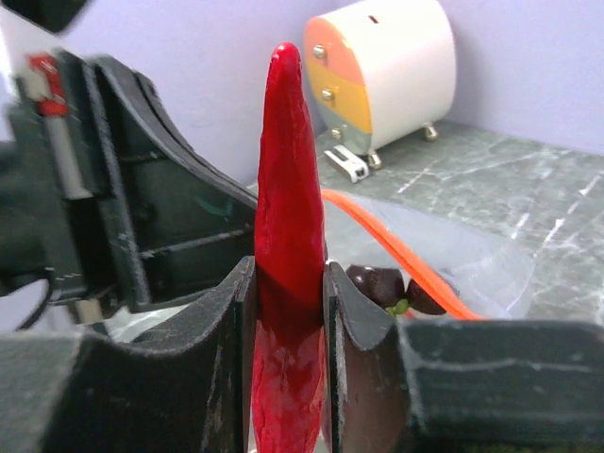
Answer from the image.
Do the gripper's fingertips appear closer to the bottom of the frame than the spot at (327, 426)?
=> No.
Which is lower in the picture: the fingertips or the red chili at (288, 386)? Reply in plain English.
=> In the picture, the red chili at (288, 386) appears lower than the fingertips.
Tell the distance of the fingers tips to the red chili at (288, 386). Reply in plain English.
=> It's 5 cm.
